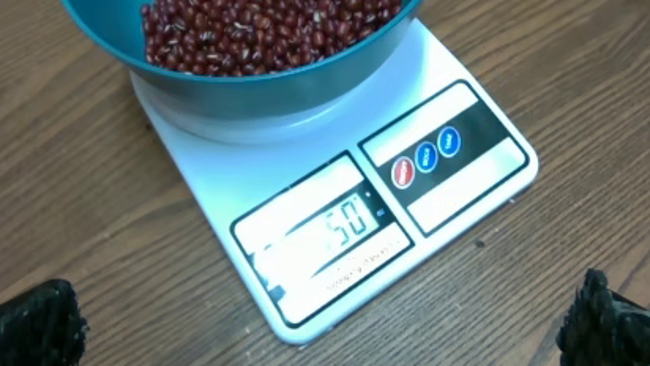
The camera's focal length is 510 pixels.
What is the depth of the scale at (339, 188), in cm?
25.9
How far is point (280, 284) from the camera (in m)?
0.228
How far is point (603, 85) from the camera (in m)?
0.289
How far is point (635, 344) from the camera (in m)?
0.078
